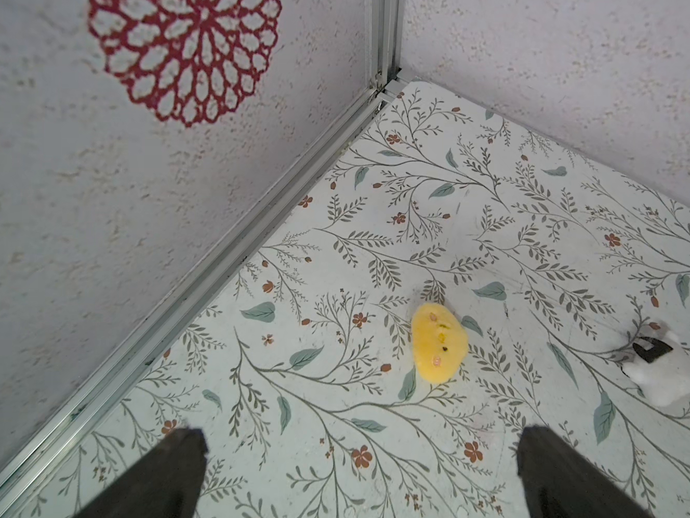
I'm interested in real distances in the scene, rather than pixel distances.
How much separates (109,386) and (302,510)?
8.34 inches

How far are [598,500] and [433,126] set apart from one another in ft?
1.373

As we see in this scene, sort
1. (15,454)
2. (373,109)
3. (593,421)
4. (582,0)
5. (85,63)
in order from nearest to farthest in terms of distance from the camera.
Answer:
(85,63) < (593,421) < (582,0) < (15,454) < (373,109)

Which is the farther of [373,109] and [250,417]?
[373,109]

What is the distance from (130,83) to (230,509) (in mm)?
308

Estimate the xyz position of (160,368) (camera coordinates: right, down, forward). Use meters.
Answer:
(-0.162, 0.091, 0.327)

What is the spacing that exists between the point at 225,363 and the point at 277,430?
0.240 ft

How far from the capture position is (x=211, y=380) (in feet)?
1.046

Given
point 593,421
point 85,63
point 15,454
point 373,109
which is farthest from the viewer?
point 373,109

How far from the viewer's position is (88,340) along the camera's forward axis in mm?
358

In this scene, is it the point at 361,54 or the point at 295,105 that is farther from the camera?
the point at 361,54

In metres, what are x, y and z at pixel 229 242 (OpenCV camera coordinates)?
(-0.137, -0.020, 0.431)

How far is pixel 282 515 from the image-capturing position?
27.3 centimetres

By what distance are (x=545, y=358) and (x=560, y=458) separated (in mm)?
265

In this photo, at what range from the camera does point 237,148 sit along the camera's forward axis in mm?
385

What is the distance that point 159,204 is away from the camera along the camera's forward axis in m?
0.344

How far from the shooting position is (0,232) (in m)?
0.254

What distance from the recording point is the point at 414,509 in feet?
0.870

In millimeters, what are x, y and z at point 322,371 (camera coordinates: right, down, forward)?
(-19, 93, 314)

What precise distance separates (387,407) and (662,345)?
0.236 m

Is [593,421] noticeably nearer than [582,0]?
Yes

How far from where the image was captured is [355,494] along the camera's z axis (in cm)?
27.3

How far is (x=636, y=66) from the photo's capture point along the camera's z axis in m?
0.327
